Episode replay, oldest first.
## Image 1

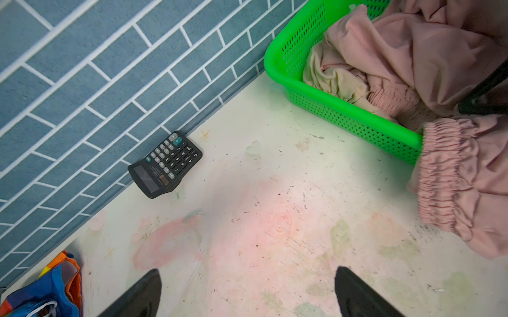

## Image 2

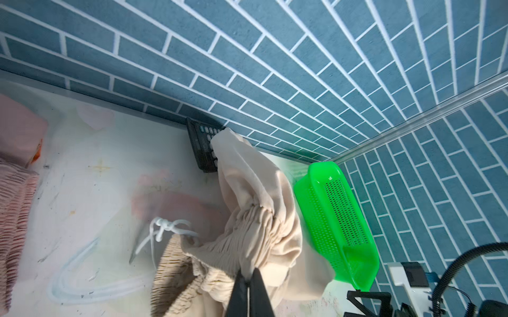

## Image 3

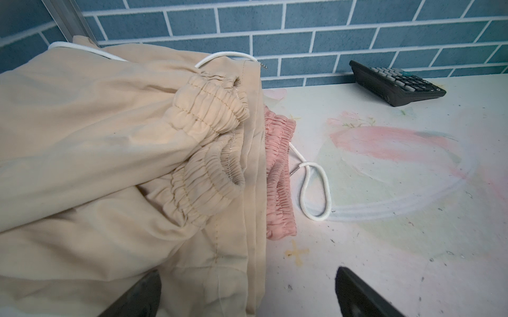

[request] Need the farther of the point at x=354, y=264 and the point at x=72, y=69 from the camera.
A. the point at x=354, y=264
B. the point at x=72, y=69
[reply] B.
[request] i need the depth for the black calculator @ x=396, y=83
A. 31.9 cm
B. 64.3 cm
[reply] A.
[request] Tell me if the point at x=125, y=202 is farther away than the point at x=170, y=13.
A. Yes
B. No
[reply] B.
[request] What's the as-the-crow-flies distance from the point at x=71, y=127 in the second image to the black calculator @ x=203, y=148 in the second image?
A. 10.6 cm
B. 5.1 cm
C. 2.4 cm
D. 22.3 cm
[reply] D.
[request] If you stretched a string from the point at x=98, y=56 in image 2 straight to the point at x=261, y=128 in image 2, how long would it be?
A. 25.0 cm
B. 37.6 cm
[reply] B.
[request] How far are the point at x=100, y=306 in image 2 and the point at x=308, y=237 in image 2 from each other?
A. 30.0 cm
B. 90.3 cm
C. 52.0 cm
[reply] C.
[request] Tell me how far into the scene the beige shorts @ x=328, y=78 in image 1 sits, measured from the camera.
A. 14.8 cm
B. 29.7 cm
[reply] B.
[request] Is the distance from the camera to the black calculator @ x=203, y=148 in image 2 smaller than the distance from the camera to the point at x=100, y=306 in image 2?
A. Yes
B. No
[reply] B.
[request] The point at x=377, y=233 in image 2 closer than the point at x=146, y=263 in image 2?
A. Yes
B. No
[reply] B.
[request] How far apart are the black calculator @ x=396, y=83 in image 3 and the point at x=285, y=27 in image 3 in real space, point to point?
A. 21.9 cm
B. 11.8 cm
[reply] A.
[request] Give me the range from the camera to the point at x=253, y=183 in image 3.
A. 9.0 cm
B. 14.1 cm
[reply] B.
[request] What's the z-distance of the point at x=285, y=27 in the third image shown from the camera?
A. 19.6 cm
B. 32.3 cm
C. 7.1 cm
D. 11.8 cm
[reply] B.
